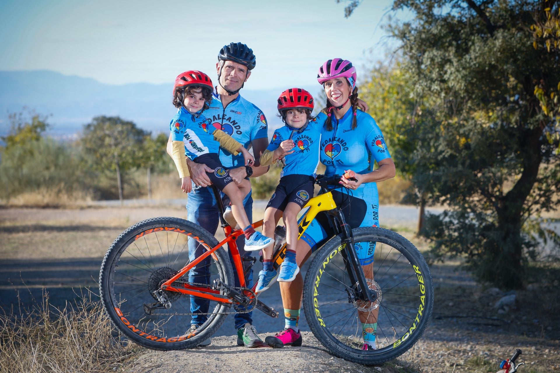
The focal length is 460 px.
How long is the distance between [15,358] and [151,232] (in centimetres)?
176

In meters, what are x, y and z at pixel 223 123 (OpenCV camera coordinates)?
(-0.47, -0.53, 3.82)

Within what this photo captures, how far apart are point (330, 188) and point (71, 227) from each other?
14874 millimetres

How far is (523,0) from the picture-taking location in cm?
748

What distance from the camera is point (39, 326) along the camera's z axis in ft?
14.2

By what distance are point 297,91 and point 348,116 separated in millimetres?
480

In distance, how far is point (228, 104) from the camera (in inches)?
152

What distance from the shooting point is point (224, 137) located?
3652 mm

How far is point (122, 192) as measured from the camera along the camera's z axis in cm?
3231

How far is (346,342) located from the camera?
4281mm

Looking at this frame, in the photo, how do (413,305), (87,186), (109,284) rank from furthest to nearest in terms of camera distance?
(87,186) > (413,305) > (109,284)

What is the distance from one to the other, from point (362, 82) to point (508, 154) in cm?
918

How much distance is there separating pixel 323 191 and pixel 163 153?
85.6 ft

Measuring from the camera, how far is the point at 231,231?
369cm

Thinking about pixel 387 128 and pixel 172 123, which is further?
pixel 387 128

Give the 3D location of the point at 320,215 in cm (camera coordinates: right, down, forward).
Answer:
(33, 24, 372)

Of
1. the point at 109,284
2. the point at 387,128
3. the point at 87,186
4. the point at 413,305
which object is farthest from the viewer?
the point at 87,186

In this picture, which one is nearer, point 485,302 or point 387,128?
point 485,302

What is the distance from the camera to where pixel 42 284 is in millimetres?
9070

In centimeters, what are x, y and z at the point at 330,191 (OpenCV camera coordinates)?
(40, 4, 367)

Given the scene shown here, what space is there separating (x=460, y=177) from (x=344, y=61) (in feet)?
18.8

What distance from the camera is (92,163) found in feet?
104
